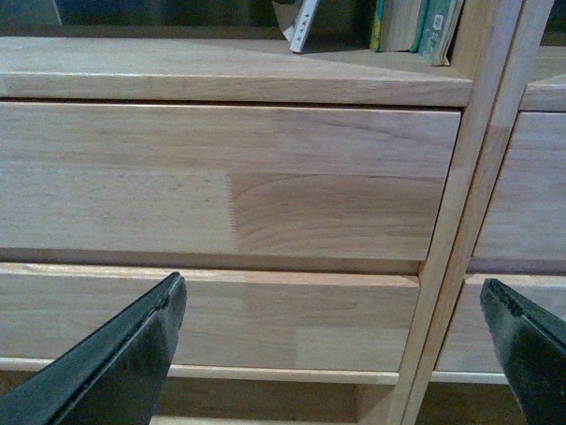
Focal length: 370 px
Query: Robot self-check: advance 30 inches in gripper direction; still short of the leaning white book at (304, 19)?
Result: no
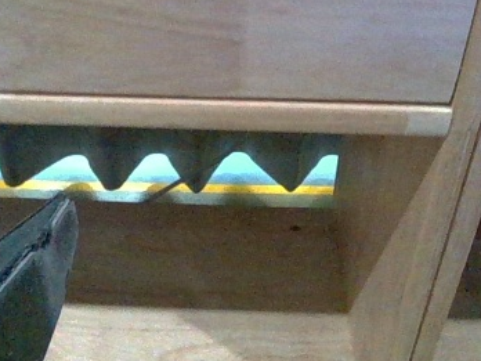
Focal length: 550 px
Query: Robot self-check: advance 19 inches in gripper direction; still short of the upright divider at (466, 181)?
Result: no
